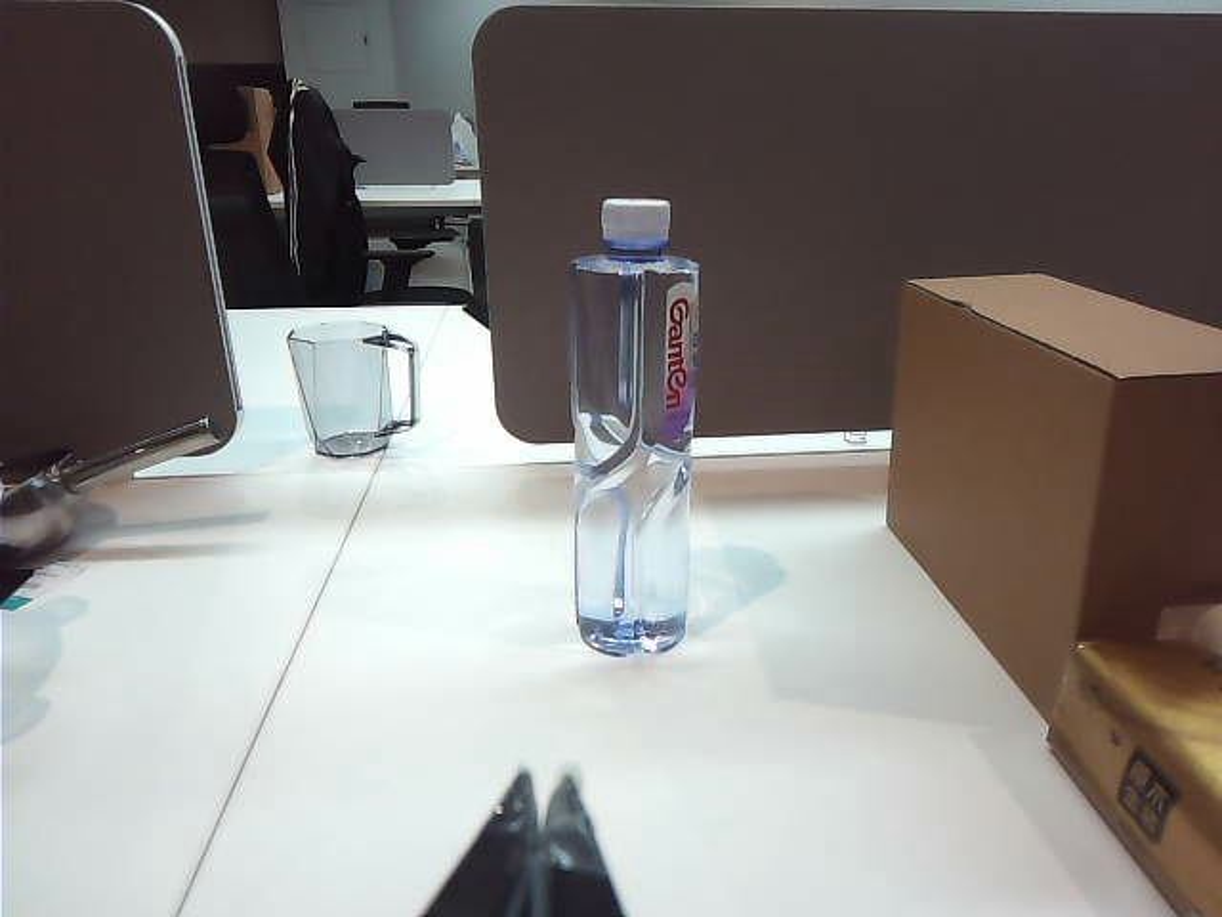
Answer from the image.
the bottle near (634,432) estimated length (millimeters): 234
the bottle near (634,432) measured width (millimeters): 58
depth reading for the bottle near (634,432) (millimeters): 422
